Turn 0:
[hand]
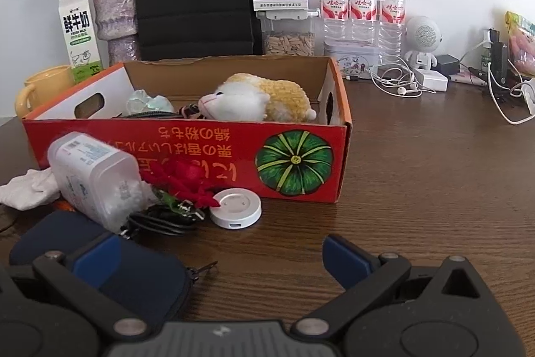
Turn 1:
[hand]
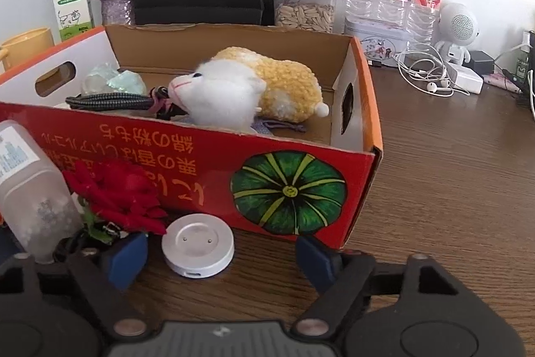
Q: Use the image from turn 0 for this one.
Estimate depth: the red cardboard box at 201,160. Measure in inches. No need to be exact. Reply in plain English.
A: Maybe 10 in.
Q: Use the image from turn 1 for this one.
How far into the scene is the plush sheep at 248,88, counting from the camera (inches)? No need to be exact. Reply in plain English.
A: Roughly 8 in from the viewpoint.
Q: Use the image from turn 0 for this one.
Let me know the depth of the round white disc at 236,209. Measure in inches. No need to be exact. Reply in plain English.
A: About 9 in from the camera.
